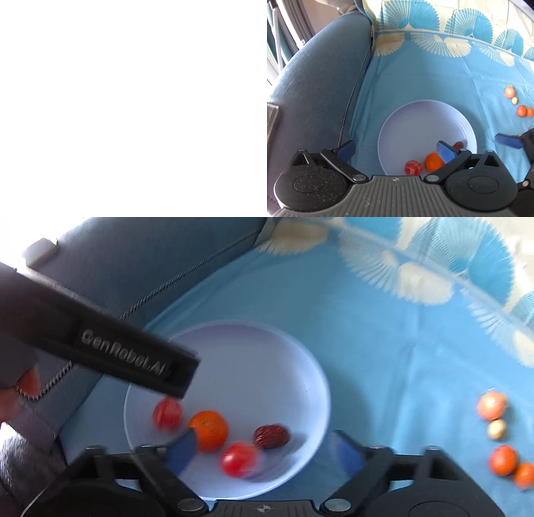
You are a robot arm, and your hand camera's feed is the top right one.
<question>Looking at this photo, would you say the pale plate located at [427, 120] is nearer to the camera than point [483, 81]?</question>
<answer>yes</answer>
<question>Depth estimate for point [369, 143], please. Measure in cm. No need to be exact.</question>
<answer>approximately 25 cm</answer>
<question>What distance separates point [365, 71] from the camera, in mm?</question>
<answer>approximately 367 mm</answer>
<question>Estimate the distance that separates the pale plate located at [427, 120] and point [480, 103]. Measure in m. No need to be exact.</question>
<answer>approximately 0.17 m</answer>
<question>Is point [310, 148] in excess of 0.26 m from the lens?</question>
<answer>no</answer>
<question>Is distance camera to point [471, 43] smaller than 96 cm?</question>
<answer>yes</answer>
